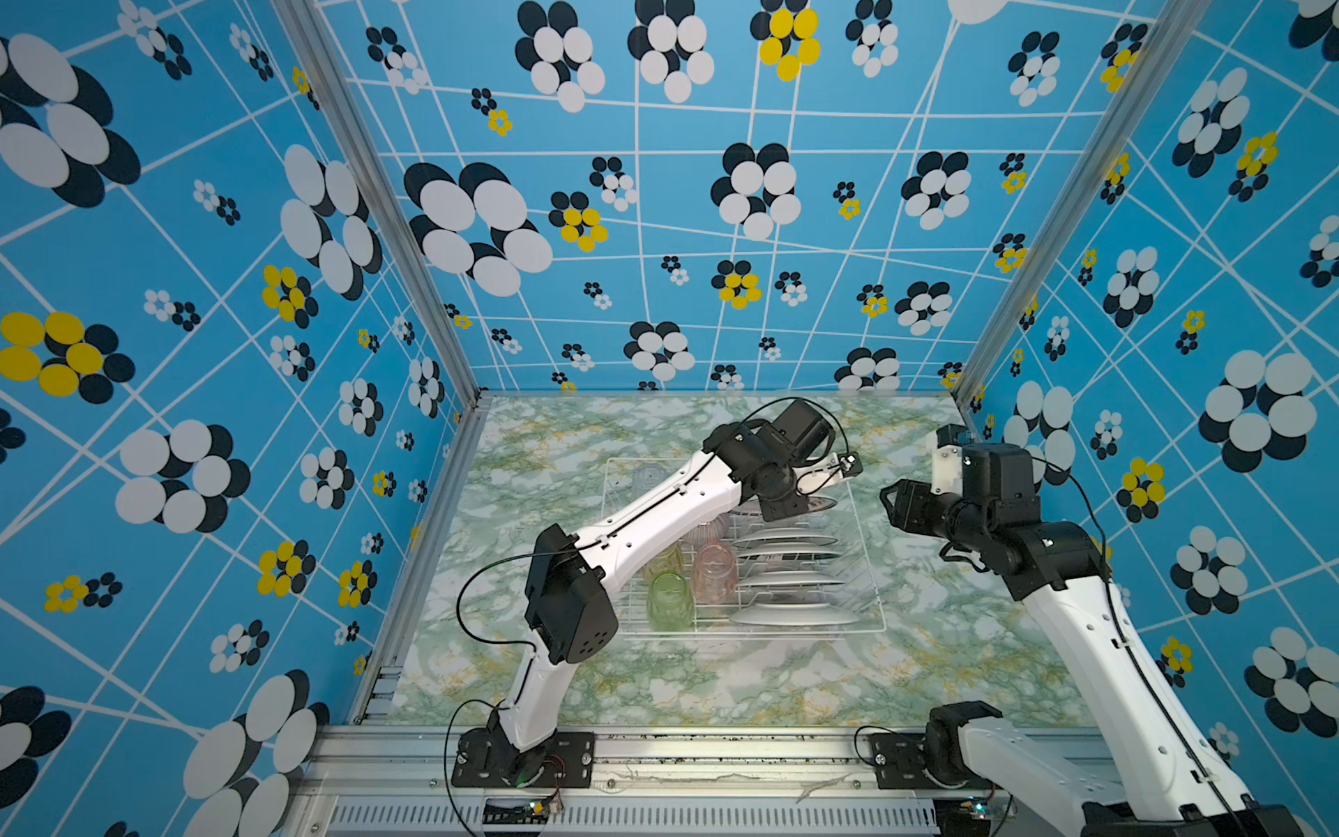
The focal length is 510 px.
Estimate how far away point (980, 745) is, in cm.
60.9
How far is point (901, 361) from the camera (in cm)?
119.6
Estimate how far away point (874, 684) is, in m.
0.818
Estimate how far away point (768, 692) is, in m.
0.815
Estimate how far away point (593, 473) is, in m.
1.099
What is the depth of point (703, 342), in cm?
116.7
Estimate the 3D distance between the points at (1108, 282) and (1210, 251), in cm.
16.4
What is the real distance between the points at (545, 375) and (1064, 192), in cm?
108.0
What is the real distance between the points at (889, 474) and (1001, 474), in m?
0.560
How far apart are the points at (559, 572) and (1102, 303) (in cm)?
95.6
